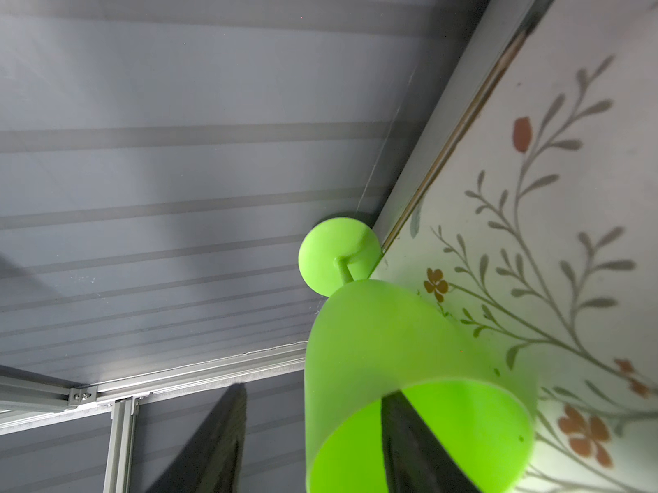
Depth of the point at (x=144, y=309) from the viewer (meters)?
0.307 meters.

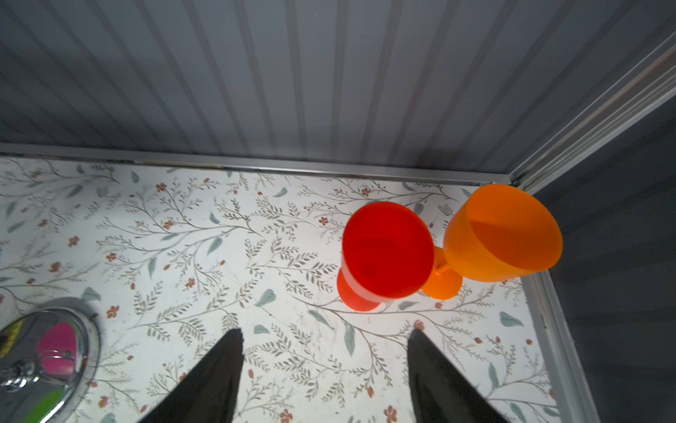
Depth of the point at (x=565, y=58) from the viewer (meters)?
0.282 meters.

